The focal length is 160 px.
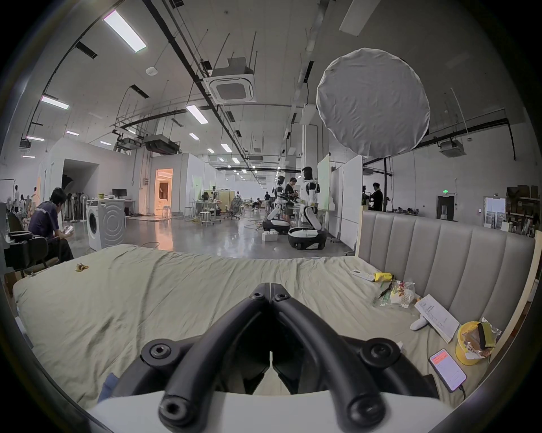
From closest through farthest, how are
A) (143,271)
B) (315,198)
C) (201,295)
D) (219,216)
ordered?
(201,295) < (143,271) < (315,198) < (219,216)

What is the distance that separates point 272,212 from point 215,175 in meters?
4.786

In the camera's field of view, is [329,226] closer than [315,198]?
No

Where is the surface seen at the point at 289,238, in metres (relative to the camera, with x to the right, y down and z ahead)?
(0.344, 0.413, 3.065)

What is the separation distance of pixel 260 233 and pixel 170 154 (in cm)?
596.6

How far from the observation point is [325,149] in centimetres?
589.3

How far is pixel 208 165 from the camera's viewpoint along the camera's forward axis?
7.357m

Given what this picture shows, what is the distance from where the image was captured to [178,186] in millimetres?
6305

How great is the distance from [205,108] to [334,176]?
13.918ft

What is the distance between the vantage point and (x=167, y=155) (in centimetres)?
620.4

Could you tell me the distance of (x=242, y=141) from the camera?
7.679 meters

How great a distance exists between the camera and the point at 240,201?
686.2cm

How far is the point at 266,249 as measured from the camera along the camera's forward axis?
9.641ft

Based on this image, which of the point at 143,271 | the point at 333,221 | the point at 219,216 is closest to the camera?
the point at 143,271

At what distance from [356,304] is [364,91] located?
121.8cm

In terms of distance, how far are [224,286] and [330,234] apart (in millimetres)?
3874

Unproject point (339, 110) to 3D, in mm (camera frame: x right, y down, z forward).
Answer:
(493, -768, 925)

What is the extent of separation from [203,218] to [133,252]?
484.2 centimetres

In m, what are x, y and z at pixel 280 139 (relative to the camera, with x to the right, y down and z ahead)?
(0.468, -3.877, 7.438)

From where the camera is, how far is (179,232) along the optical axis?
12.746 ft

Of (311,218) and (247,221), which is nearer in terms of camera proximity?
(311,218)

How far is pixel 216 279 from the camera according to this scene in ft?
2.333

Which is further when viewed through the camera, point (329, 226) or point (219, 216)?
point (219, 216)
